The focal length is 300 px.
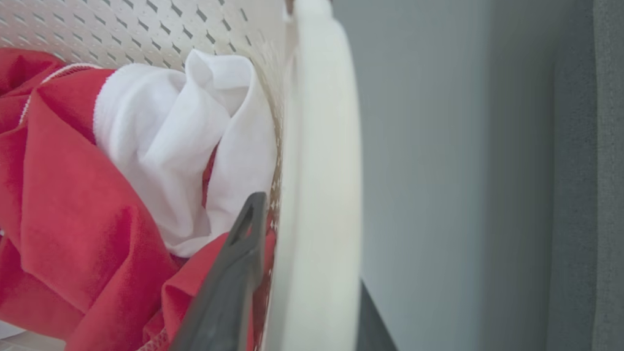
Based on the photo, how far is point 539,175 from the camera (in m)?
0.27

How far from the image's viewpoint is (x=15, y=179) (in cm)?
14.1

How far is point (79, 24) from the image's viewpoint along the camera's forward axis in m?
0.16

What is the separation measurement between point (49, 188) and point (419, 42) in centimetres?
29.7

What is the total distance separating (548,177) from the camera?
0.27m

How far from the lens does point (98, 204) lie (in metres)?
0.13

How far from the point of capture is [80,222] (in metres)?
0.13

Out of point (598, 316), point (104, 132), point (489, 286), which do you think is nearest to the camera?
point (104, 132)

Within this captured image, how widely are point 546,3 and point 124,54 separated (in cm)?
35.4

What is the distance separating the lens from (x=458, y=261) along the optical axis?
268 mm

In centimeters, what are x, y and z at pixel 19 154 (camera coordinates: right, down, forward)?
(-15.0, -1.1, 14.3)

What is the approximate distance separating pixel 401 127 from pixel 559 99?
0.14 m

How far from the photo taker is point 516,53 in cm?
28.1

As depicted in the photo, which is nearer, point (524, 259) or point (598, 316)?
point (598, 316)

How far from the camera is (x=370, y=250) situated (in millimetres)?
266

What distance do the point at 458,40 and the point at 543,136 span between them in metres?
0.11

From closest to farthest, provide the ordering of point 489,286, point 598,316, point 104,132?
1. point 104,132
2. point 598,316
3. point 489,286

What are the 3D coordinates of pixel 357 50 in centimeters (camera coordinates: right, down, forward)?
(4.1, -11.5, 28.4)

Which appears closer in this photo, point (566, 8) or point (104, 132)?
point (104, 132)

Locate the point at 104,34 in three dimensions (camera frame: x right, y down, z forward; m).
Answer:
(-0.118, -0.081, 0.166)

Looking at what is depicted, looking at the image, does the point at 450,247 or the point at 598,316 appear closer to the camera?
the point at 598,316

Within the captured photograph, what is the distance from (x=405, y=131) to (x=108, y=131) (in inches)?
9.01

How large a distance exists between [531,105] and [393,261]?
0.607 ft
